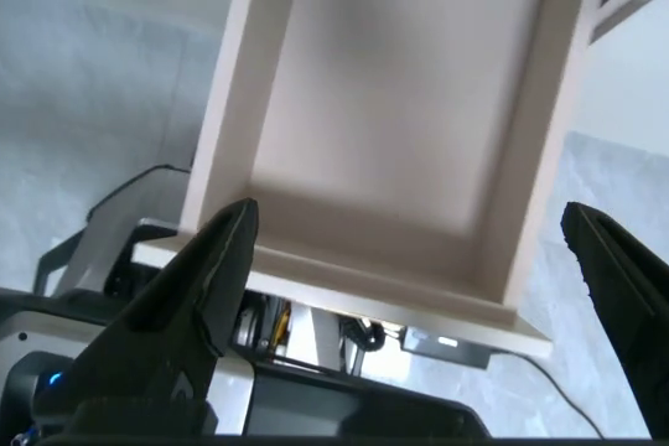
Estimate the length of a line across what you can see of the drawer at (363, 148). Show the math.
Real size ≈ 35.7 cm
Opposite edges: (203, 126), (554, 176)
Size in the image = √((554 - 203)² + (176 - 126)²) = 355 px
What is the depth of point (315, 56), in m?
0.54
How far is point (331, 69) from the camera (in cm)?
53.9
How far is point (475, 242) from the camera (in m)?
0.55
